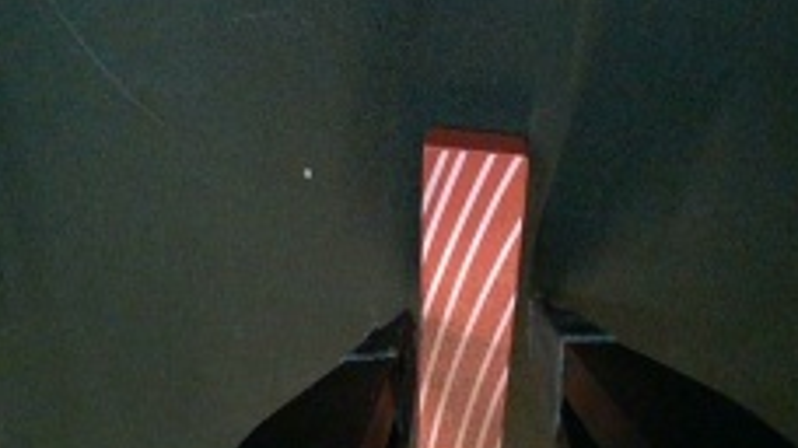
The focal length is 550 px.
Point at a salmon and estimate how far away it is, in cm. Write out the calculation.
Pixel: (477, 243)
Edge pixels: (422, 298), (517, 300)
Apparent span = √((517 - 422)² + (300 - 298)²) = 95 px
Physical span ≈ 2.2 cm
Distance = focal length · physical span / apparent span = 550 · 2.2 / 95 = 12.7 cm
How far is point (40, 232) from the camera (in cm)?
16.0
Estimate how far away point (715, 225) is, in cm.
12.9
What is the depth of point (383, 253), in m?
0.15
